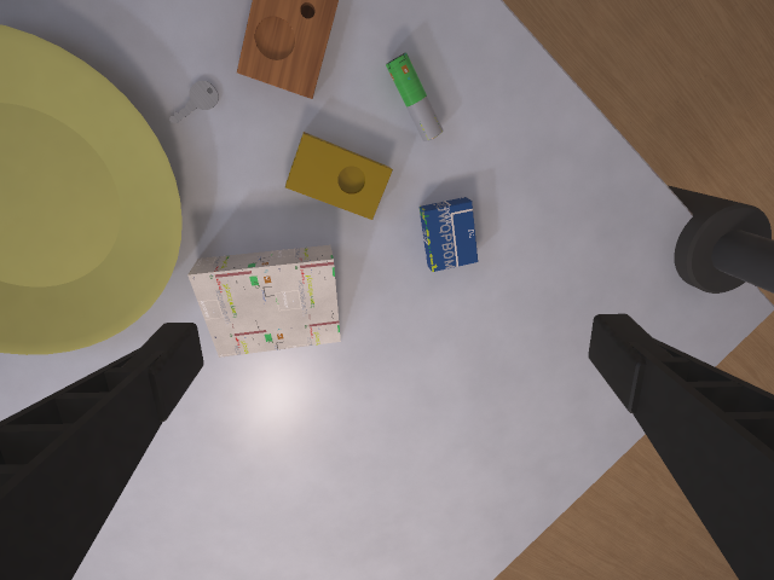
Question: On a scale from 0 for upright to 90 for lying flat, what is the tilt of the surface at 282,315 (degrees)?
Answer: 66 degrees

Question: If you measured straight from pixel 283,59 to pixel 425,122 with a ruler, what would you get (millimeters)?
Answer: 115 mm

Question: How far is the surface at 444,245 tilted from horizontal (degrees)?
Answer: 0 degrees

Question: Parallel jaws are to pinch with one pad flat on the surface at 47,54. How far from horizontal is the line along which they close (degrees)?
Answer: 64 degrees

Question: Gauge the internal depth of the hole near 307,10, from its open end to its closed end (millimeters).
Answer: 13 mm

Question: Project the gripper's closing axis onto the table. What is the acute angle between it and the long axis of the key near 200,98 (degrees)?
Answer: 33 degrees

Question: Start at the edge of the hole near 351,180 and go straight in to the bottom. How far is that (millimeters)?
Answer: 6 mm

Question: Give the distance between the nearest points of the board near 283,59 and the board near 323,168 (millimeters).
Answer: 25 mm

